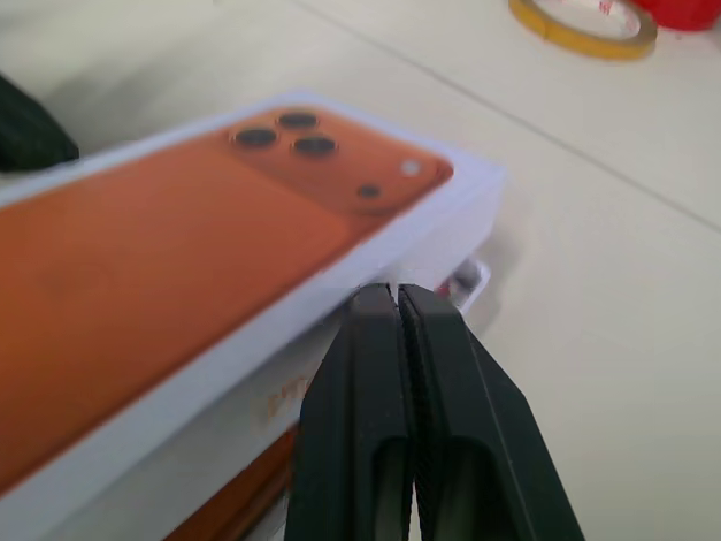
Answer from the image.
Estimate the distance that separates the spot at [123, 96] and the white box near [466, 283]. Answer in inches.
About 7.1 inches, straight-line.

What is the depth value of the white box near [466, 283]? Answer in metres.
0.164 metres from the camera.

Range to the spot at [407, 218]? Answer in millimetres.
Its depth is about 117 millimetres.

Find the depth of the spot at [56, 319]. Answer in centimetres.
The depth is 8.5 centimetres.

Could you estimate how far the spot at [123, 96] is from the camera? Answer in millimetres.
I'd estimate 212 millimetres.

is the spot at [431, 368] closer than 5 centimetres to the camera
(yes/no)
no

